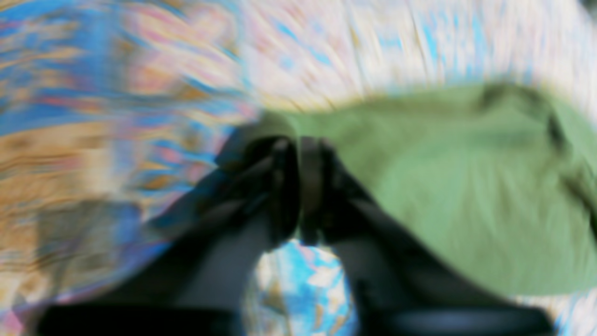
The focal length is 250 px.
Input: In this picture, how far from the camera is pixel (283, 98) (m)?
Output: 0.187 m
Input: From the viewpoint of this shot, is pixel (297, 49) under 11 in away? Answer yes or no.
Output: Yes
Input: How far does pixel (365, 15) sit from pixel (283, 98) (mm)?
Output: 122 mm
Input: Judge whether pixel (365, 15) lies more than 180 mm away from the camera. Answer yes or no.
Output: Yes
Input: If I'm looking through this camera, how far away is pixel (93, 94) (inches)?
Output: 5.9 in
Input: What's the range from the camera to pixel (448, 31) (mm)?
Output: 266 mm
